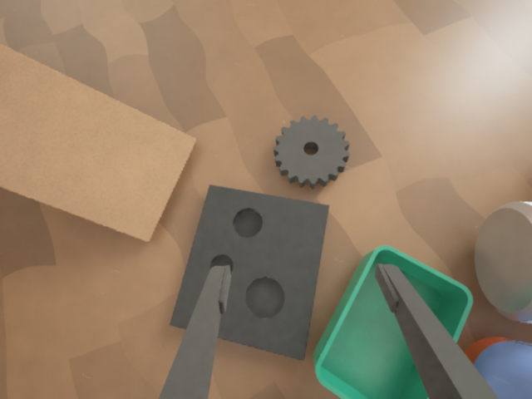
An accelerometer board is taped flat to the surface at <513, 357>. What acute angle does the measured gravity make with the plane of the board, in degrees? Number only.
0
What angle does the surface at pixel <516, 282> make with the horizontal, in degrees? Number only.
90
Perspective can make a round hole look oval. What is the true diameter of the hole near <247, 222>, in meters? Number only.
0.022
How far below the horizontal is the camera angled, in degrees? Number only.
71
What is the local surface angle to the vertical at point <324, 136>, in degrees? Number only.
90
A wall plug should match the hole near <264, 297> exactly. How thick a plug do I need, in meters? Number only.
0.027
